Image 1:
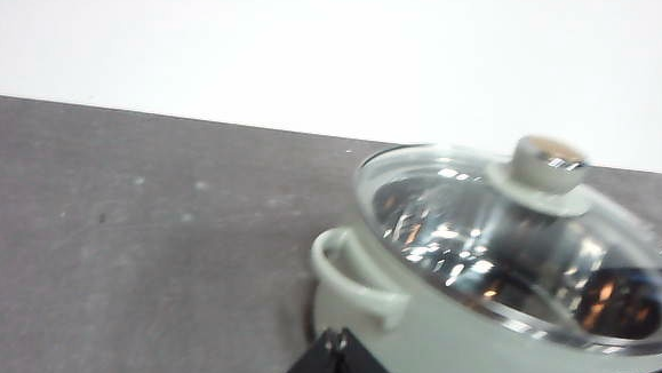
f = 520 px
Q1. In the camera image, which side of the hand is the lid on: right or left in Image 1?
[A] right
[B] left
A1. A

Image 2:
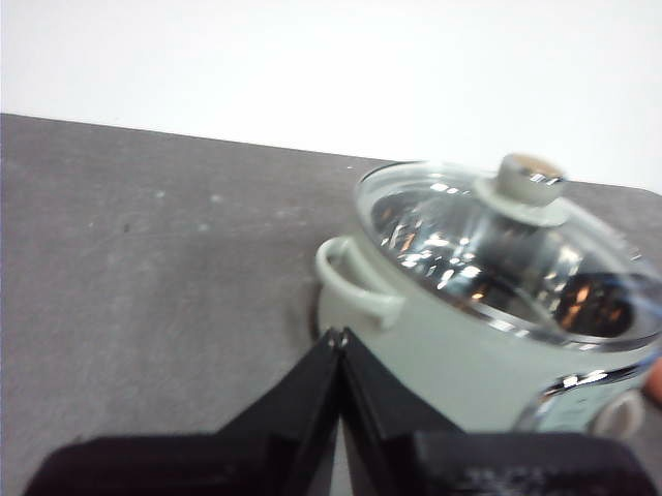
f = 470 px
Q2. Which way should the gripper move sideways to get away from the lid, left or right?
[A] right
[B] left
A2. B

